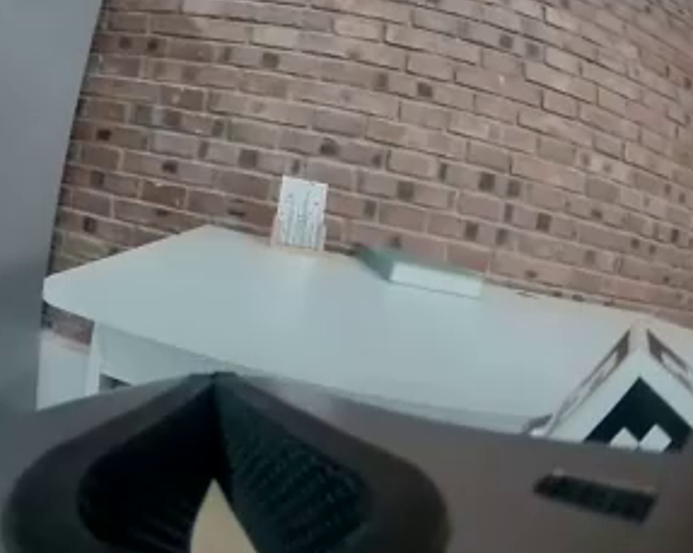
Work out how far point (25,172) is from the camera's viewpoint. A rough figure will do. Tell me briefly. 48 centimeters or so.
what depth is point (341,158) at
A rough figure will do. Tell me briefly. I'd say 80 centimeters.
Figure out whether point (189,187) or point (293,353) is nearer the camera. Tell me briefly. Point (293,353), I think.
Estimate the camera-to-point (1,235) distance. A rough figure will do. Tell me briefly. Looks like 46 centimeters.
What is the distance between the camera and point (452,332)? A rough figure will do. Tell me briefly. 42 centimeters from the camera.
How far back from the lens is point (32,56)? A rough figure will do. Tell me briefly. It's roughly 39 centimeters from the lens.
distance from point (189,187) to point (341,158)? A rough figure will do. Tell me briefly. Roughly 35 centimeters in a straight line.
